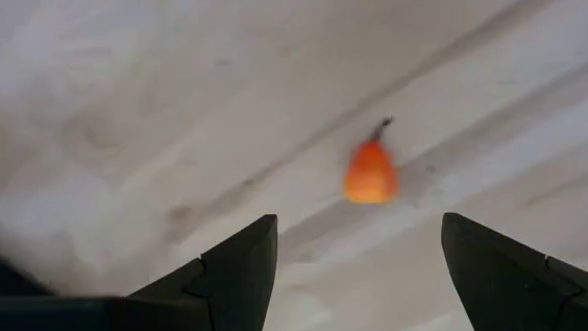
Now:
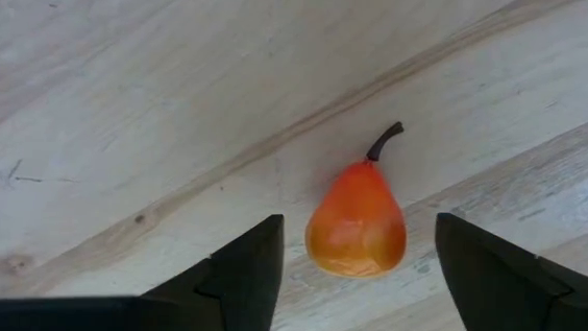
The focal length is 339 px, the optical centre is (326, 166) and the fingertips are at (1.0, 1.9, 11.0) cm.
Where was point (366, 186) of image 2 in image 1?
[373, 152]
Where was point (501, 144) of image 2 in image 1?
[452, 123]
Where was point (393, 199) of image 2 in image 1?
[390, 161]
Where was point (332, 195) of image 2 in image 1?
[355, 160]
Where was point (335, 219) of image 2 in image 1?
[357, 173]
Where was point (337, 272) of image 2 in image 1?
[359, 201]
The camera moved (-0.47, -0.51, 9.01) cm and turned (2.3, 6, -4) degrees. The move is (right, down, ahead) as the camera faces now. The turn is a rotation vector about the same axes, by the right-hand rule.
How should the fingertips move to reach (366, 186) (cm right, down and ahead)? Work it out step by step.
Same point in image 1: (373, 152)
Lens distortion: small
With the camera's turn undone = (373, 152) rotated by (-2.3, -6, 4) degrees = (338, 168)
Parallax in x = 338 - 366 = -28 px
Pixels from centre = 338 - 326 = 12 px
Depth = (focal length · move right - pixels from centre · move ahead) / parallax = (339 · (-0.47) - 12 · 9.01) / (-28) = (-159.33 - 108.12) / (-28) = -267.45 / (-28) = 9.6 cm
Right of the camera = (x - centre x) · depth / focal length = (366 - 326) · 9.6 / 339 = 1.1 cm
Down from the camera = (y - centre y) · depth / focal length = (186 - 166) · 9.6 / 339 = 0.6 cm
Offset = (right, down, depth) - fingertips = (1.1, 0.6, 9.6) - (1.0, 1.9, 11.0) = (0.1, -1.3, -1.4) cm
Would the fingertips close on that exact spot? maybe
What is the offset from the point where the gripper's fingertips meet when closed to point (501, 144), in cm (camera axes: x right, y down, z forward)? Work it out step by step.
Same point in image 1: (452, 123)
Lens distortion: small
With the camera's turn undone = (452, 123) rotated by (-2.3, -6, 4) degrees = (415, 145)
Parallax in x = 415 - 501 = -86 px
Pixels from centre = 415 - 326 = 89 px
Depth = (focal length · move right - pixels from centre · move ahead) / parallax = (339 · (-0.47) - 89 · 9.01) / (-86) = (-159.33 - 801.89) / (-86) = -961.22 / (-86) = 11.2 cm
Right of the camera = (x - centre x) · depth / focal length = (501 - 326) · 11.2 / 339 = 5.8 cm
Down from the camera = (y - centre y) · depth / focal length = (144 - 166) · 11.2 / 339 = -0.7 cm
Offset = (right, down, depth) - fingertips = (5.8, -0.7, 11.2) - (1.0, 1.9, 11.0) = (4.8, -2.6, 0.2) cm
Would the fingertips close on that exact spot? no
